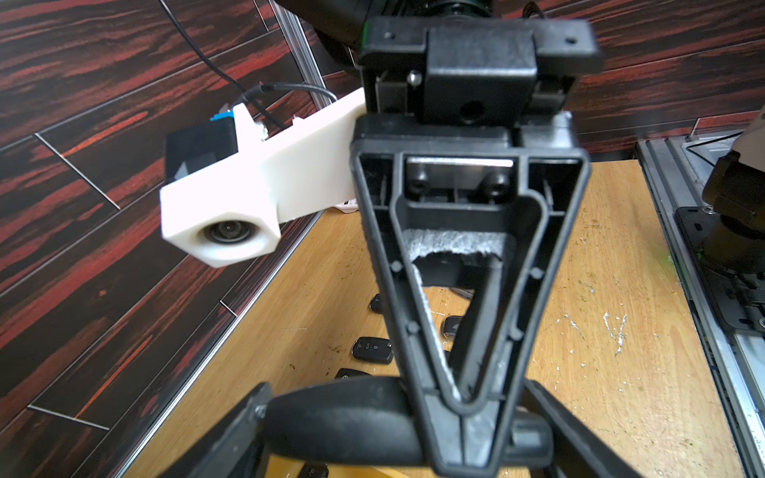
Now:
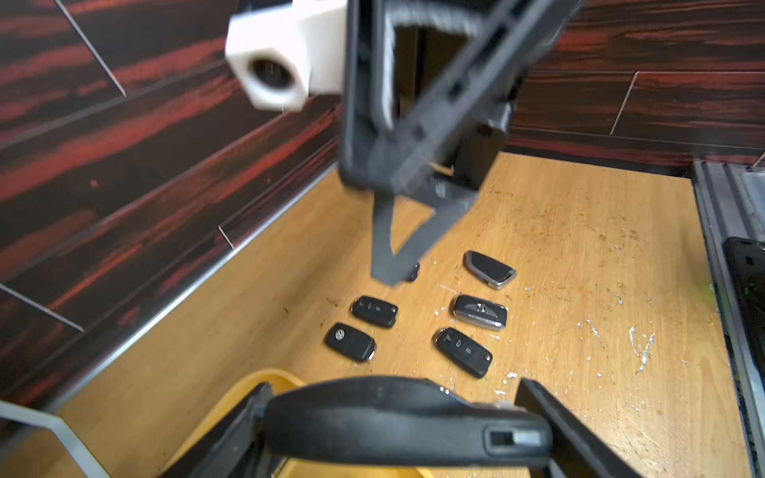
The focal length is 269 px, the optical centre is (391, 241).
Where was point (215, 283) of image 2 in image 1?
[224, 354]
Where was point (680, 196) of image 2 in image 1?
[631, 177]
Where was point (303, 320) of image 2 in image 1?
[310, 373]
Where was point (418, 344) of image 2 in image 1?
hidden
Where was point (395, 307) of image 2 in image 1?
[390, 342]
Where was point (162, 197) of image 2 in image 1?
[164, 287]
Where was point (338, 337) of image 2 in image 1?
hidden
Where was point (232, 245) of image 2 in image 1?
[235, 314]
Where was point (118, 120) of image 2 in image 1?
[117, 232]
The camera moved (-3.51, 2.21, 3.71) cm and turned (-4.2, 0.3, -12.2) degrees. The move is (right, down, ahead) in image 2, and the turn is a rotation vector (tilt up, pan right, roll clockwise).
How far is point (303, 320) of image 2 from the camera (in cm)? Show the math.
Match in image 1: (310, 373)
Lens distortion: small, but non-square pixels can throw off triangulation
Depth ≈ 39.7 cm
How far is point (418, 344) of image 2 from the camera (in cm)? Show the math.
Match in image 1: hidden, so can't triangulate
Depth ≈ 35.2 cm
